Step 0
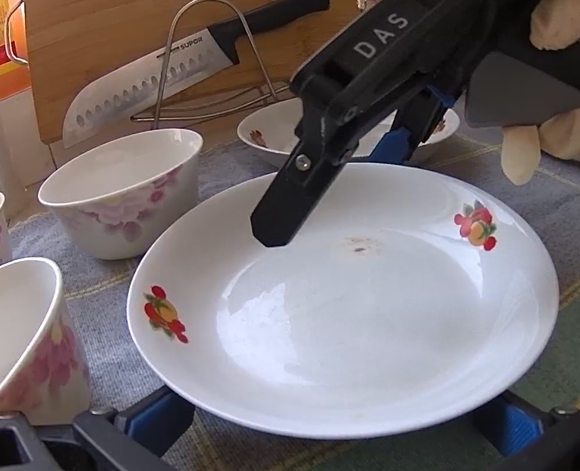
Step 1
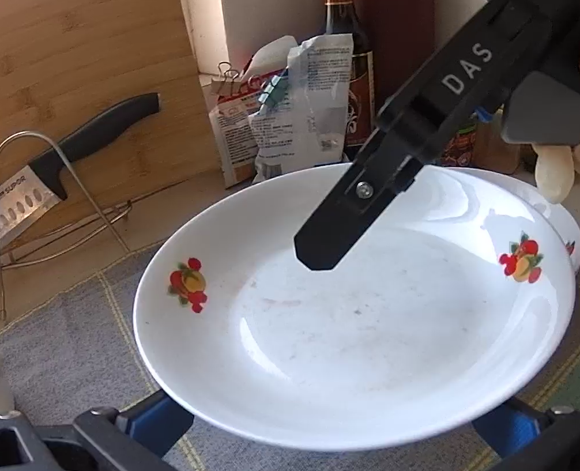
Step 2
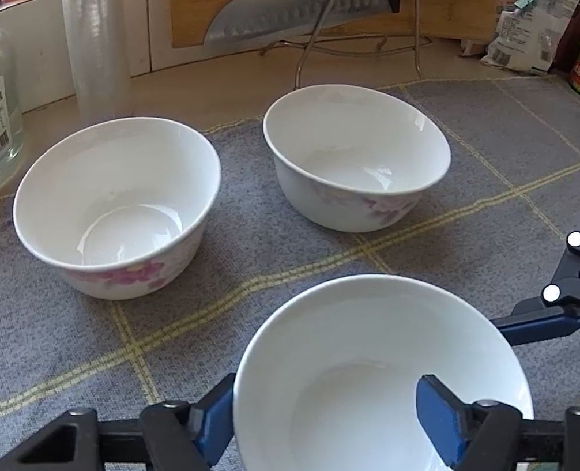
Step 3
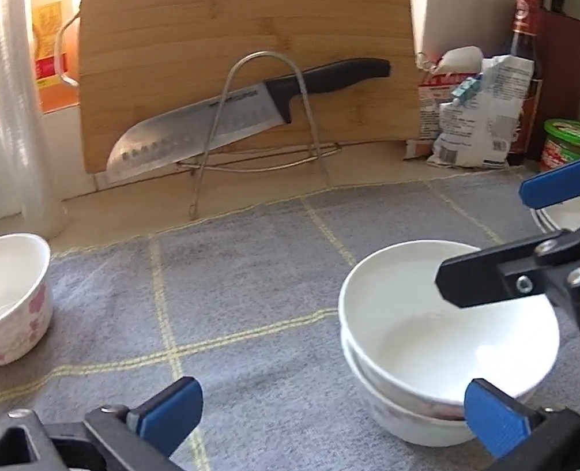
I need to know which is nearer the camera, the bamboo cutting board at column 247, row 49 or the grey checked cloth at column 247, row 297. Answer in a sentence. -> Weighing the bamboo cutting board at column 247, row 49 against the grey checked cloth at column 247, row 297 for camera distance, the nearer is the grey checked cloth.
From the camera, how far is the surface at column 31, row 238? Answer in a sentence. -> The distance from the camera to the surface at column 31, row 238 comes out to 11.3 inches.
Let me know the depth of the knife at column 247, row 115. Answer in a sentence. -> As far as I can tell, the knife at column 247, row 115 is 15.6 inches from the camera.
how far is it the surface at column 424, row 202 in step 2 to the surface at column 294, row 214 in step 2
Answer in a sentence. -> A string stretched from the surface at column 424, row 202 in step 2 to the surface at column 294, row 214 in step 2 would measure 3.6 inches.
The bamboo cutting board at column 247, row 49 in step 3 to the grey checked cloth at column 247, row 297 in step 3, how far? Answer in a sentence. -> The actual distance between the bamboo cutting board at column 247, row 49 in step 3 and the grey checked cloth at column 247, row 297 in step 3 is close to 9.5 inches.
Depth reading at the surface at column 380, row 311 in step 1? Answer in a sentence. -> The surface at column 380, row 311 in step 1 lies at roughly 6.7 inches from the camera.
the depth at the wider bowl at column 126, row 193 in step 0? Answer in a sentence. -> The distance between the lens and the wider bowl at column 126, row 193 in step 0 is 8.3 inches.
